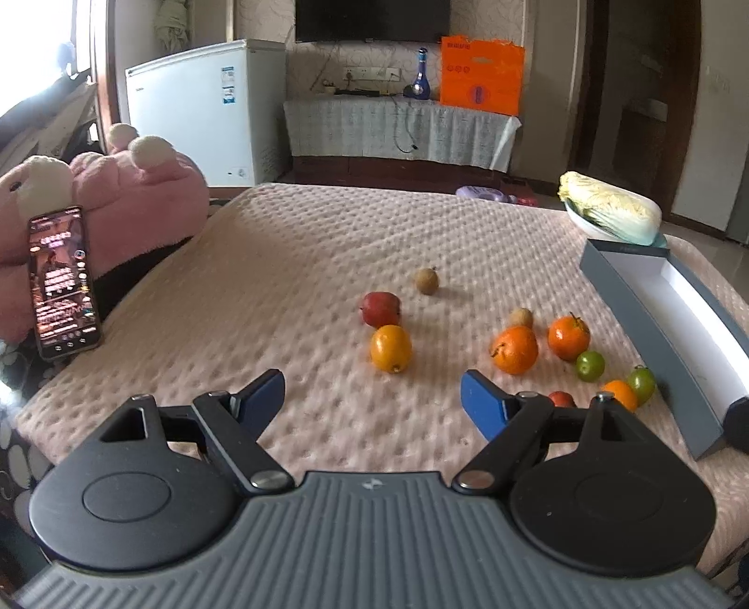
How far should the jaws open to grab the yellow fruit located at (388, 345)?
0.032 meters

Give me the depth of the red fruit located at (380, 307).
0.295 meters

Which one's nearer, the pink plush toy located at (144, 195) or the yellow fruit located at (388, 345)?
the yellow fruit

